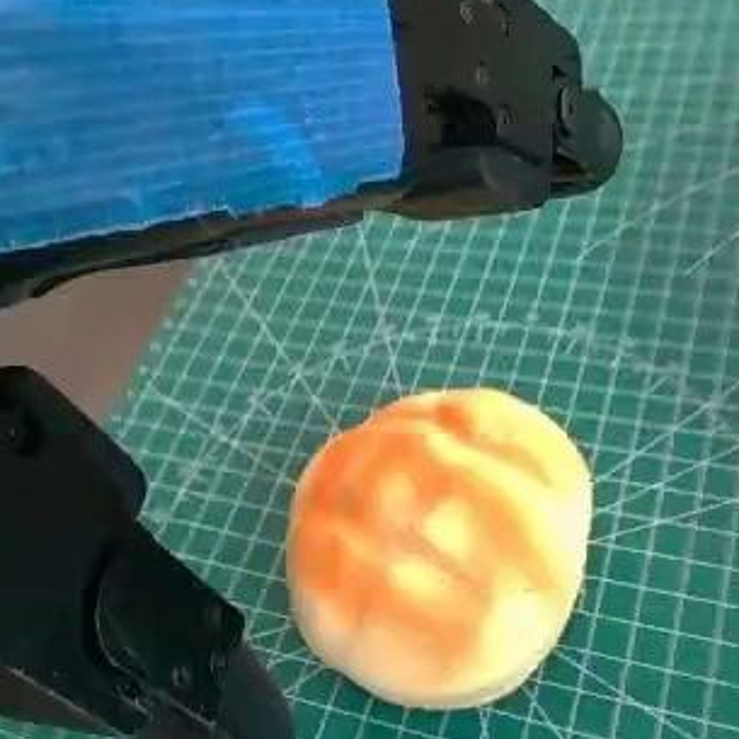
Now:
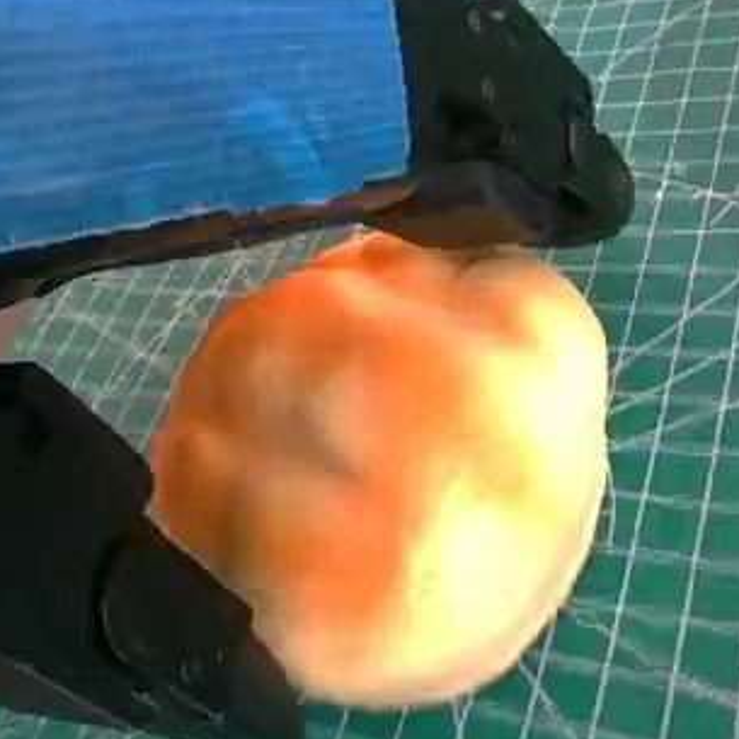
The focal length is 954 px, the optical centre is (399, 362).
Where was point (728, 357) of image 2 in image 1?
[659, 488]
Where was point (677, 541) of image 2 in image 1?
[623, 610]
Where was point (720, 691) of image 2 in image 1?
[648, 707]
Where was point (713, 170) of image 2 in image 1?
[653, 349]
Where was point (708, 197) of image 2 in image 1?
[649, 370]
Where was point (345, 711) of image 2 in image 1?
[404, 712]
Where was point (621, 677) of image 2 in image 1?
[587, 696]
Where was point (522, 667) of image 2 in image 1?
[524, 688]
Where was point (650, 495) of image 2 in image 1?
[607, 578]
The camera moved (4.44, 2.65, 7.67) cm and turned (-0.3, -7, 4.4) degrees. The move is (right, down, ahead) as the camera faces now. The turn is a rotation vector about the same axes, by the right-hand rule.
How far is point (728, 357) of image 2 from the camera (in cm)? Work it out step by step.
Match in image 1: (659, 488)
Lens distortion: small
Without the rotation = (659, 488) rotated by (0.3, 7, -4.4) degrees = (798, 462)
Disparity in y = 462 - 357 = 105 px
Pixels from centre = 462 - 362 = 100 px
Depth = (focal length * move down - pixels from centre * move ahead) / disparity = (954 * 2.65 - 100 * 7.67) / 105 = (2528.1 - 767) / 105 = 1761.1 / 105 = 16.8 cm
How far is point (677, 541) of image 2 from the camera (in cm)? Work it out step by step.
Match in image 1: (623, 610)
Lens distortion: small
Without the rotation = (623, 610) rotated by (0.3, 7, -4.4) degrees = (769, 591)
Disparity in x = 769 - 677 = 92 px
Pixels from centre = 769 - 399 = 370 px
Depth = (focal length * move right - pixels from centre * move ahead) / disparity = (954 * 4.44 - 370 * 7.67) / 92 = (4235.76 - 2837.9) / 92 = 1397.86 / 92 = 15.2 cm
